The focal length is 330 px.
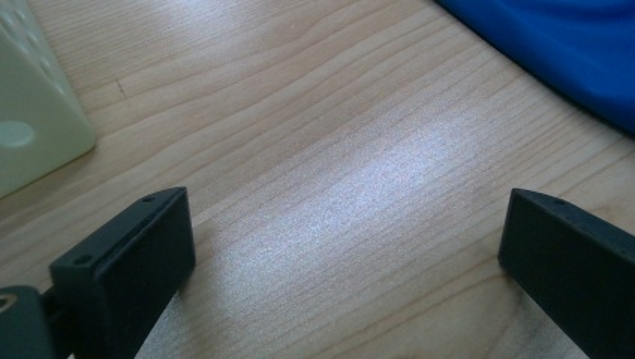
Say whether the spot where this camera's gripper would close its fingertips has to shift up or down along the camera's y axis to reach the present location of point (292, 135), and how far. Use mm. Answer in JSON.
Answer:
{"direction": "up", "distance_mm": 24}

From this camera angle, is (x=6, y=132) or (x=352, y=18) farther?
(x=352, y=18)

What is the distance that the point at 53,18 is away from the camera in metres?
0.15

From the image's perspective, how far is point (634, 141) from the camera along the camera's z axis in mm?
118

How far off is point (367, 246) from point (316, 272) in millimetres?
18

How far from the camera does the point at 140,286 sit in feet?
0.21

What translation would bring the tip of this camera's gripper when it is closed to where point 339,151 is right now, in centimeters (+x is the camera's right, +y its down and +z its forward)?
(-0.2, -1.7, 0.3)

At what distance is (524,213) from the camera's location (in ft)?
0.26

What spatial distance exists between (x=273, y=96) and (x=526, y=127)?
0.10 m

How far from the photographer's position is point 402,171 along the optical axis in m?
0.11

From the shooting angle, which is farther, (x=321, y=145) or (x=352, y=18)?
(x=352, y=18)

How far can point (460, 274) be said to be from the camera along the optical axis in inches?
3.81

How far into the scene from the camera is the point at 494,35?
140 millimetres

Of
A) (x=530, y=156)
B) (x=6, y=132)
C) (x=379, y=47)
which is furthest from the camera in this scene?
(x=379, y=47)

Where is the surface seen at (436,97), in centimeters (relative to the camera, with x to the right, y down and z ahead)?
(4.7, -3.2, 12.8)

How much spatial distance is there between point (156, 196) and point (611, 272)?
0.318 ft

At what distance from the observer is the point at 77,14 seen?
0.497 feet

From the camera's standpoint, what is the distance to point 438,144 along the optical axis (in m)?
0.12

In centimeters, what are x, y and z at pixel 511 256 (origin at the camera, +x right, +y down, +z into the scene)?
(4.9, 2.0, 8.2)

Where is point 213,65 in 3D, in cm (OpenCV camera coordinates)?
(-4.4, -4.8, 13.6)

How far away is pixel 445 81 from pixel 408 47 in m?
0.02

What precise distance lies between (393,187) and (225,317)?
66 millimetres

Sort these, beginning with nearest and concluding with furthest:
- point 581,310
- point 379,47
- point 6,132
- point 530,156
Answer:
point 581,310, point 6,132, point 530,156, point 379,47

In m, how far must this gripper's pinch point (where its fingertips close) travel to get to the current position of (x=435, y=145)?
0.04

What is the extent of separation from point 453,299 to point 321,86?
0.295 feet

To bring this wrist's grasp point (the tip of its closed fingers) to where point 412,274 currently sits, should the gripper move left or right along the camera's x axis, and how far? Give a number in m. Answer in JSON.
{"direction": "right", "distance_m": 0.019}
